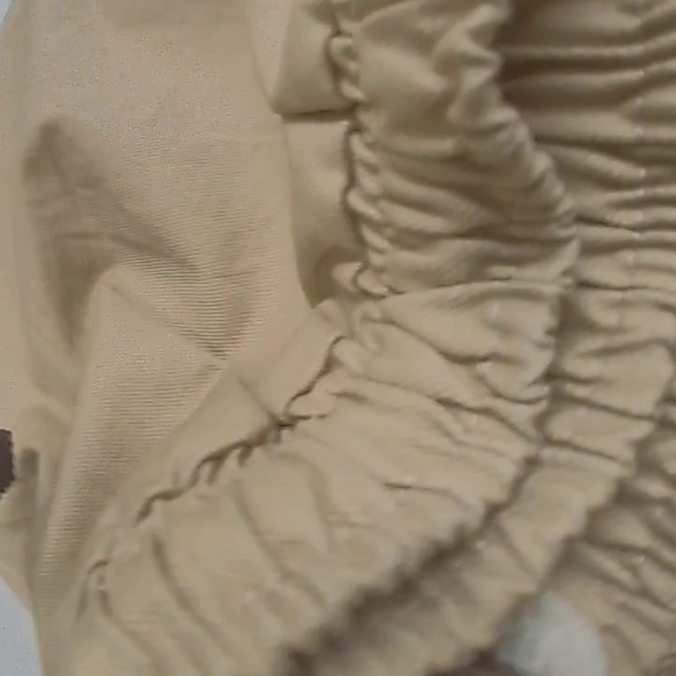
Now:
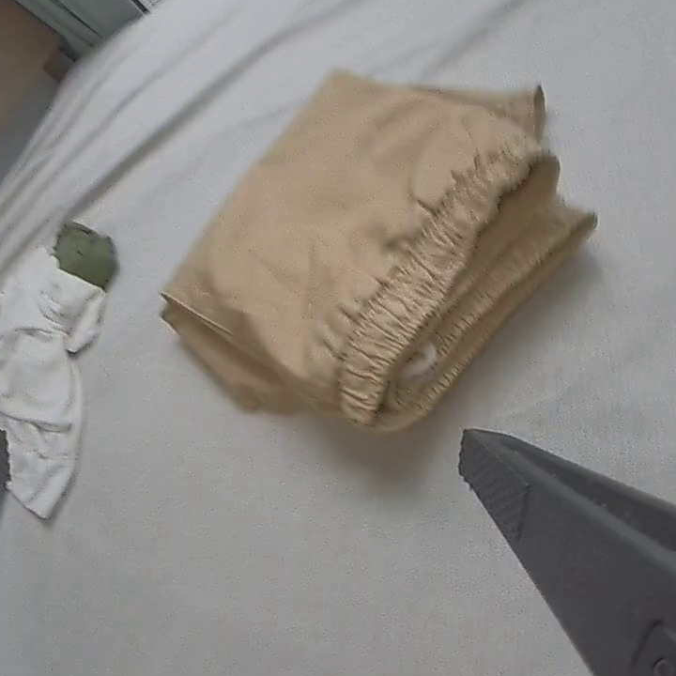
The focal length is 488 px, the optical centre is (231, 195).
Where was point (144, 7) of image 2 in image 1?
out of view
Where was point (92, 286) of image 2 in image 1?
out of view
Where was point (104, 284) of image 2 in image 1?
out of view
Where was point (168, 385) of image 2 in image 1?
out of view
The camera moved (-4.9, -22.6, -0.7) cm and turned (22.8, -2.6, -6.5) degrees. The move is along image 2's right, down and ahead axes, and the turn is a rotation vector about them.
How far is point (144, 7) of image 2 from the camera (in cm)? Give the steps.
Match in image 1: out of view, so can't triangulate
Estimated depth ≈ 135.5 cm
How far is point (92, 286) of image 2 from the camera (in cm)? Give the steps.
Match in image 1: out of view, so can't triangulate
Estimated depth ≈ 51.1 cm
